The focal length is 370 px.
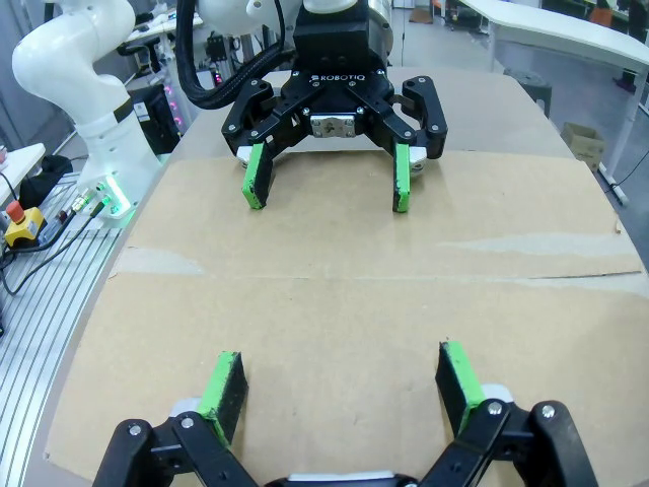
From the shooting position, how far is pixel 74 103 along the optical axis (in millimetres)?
439

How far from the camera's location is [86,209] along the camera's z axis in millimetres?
591

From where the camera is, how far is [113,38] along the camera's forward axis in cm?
45.0

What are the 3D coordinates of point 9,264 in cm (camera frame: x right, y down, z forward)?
(-67.1, 2.7, 56.8)

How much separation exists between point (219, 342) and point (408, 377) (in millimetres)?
91

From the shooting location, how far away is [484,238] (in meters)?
0.202

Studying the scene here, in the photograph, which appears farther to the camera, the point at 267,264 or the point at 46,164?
the point at 46,164

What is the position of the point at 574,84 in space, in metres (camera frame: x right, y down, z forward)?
(2.204, -1.479, 2.476)

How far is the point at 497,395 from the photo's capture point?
9.7 centimetres

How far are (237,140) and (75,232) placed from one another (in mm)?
563

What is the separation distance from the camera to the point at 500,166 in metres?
0.246

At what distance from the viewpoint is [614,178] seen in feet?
5.343

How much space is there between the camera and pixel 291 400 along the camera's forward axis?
140 mm

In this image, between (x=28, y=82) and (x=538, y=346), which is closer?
(x=538, y=346)

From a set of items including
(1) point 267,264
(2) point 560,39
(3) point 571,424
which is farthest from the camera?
(2) point 560,39

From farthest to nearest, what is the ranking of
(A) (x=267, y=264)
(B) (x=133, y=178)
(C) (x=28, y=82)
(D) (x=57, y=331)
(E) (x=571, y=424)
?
1. (B) (x=133, y=178)
2. (D) (x=57, y=331)
3. (C) (x=28, y=82)
4. (A) (x=267, y=264)
5. (E) (x=571, y=424)

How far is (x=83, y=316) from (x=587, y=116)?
3007 mm

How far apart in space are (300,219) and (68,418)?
0.176 m

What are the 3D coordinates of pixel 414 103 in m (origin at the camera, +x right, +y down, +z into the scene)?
(0.064, -0.107, 0.246)

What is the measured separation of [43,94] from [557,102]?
294.6cm

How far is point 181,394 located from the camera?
0.146 meters

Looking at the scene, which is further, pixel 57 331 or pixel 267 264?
pixel 57 331

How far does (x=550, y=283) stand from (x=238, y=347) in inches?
6.59
